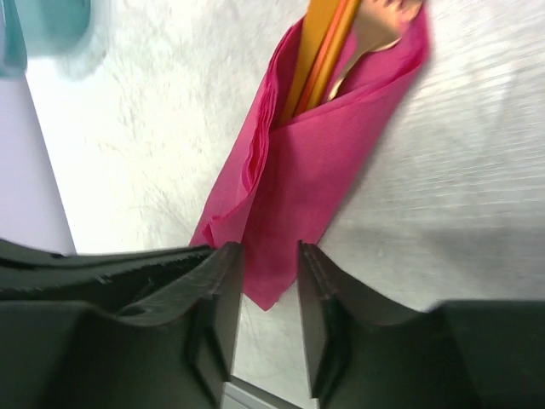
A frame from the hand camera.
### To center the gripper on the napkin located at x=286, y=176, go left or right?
right

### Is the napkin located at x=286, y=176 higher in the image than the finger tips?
yes

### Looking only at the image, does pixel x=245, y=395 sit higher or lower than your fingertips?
lower

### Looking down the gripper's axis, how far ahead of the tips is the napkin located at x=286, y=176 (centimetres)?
4.2

